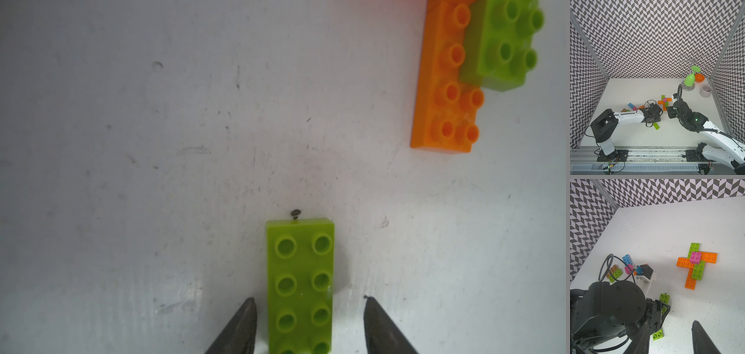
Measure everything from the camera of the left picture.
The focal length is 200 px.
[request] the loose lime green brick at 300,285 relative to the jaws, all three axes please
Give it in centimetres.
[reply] 0.1 centimeters right, 1.4 centimeters up and 0.3 centimeters back
